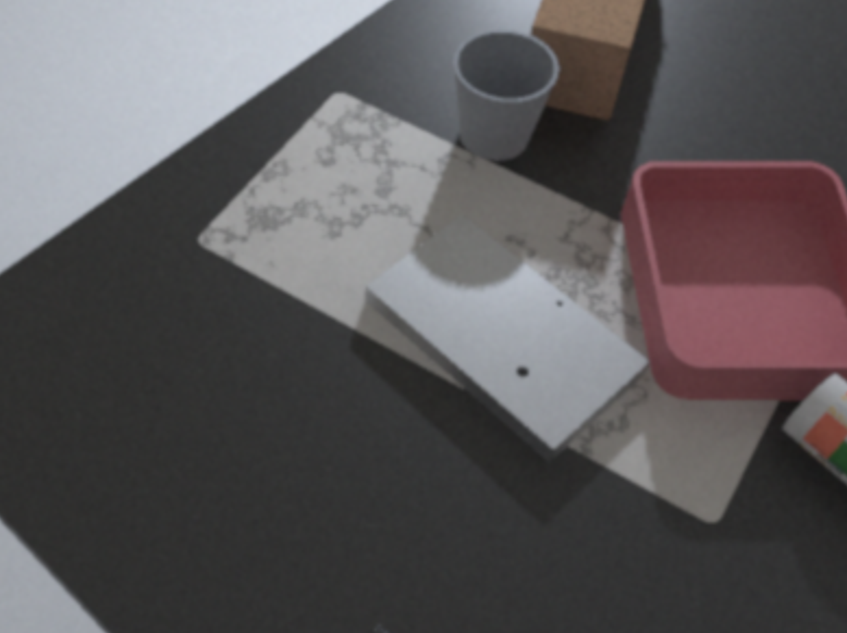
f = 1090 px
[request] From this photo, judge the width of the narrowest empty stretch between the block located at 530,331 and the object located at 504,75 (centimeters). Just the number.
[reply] 8
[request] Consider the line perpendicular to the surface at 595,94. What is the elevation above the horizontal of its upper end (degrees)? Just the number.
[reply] 0
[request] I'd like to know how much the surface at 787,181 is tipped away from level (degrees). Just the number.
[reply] 90
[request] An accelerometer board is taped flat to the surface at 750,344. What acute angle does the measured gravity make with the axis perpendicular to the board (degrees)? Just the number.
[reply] 0
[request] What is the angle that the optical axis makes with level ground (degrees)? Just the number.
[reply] 55
